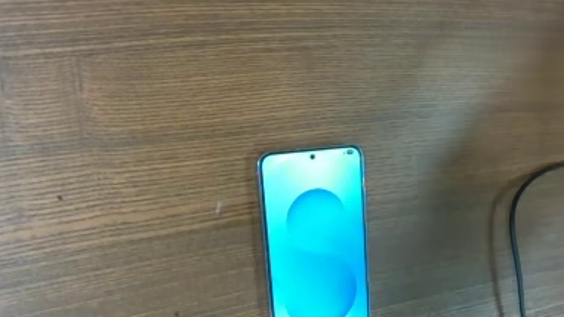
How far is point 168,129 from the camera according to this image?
28.4cm

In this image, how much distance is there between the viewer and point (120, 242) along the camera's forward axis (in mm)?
279

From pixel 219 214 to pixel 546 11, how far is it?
0.297m

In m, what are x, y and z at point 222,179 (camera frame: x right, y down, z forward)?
(-0.035, 0.014, 0.295)

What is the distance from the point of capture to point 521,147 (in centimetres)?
36.8

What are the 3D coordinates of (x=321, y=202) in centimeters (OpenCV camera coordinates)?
(2.6, 2.8, 30.7)

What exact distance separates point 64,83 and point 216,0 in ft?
0.314

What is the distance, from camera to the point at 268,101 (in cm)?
30.2

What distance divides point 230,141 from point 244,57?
0.051m

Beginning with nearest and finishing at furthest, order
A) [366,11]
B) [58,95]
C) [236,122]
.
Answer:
1. [58,95]
2. [236,122]
3. [366,11]

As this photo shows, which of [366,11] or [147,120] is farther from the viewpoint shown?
[366,11]

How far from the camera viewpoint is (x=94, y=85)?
27.2cm

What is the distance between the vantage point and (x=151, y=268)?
11.21 inches

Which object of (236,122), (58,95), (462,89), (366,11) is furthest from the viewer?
(462,89)

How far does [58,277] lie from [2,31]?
13.1 cm

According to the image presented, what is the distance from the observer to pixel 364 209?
1.043 feet

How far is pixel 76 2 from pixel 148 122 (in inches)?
2.79

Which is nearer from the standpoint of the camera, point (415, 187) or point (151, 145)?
point (151, 145)

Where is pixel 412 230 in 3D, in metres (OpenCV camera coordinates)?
(0.095, 0.052, 0.340)

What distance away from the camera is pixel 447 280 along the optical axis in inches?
13.88

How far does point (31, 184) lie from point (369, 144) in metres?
0.202

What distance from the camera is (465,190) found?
1.157ft

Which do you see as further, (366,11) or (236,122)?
(366,11)
